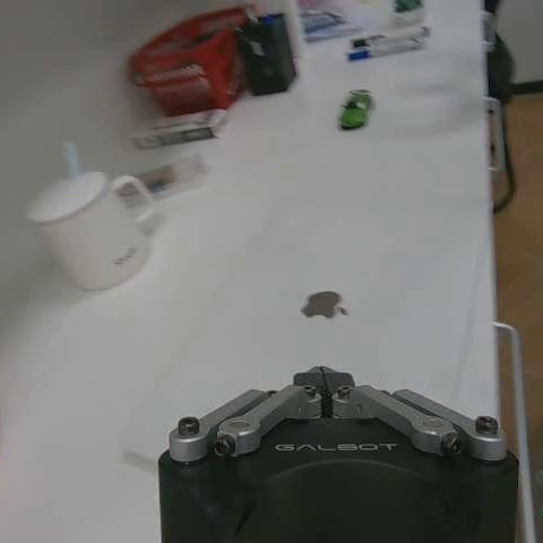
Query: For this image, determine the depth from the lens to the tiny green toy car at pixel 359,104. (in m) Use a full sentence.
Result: Seen from the camera, the tiny green toy car at pixel 359,104 lies at a depth of 0.614 meters.
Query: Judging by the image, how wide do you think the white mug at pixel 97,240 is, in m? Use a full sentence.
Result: The white mug at pixel 97,240 has a width of 0.120 meters.
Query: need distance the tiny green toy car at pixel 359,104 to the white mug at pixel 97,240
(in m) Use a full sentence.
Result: A straight line from the tiny green toy car at pixel 359,104 to the white mug at pixel 97,240 would be 0.391 meters long.
